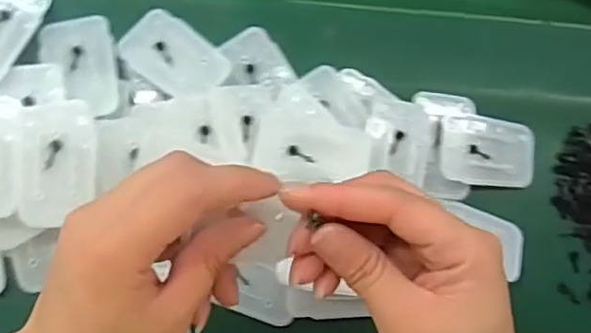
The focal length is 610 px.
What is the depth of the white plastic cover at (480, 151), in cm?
41.8
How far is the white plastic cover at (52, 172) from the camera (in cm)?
36.1
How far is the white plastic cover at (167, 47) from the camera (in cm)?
39.8
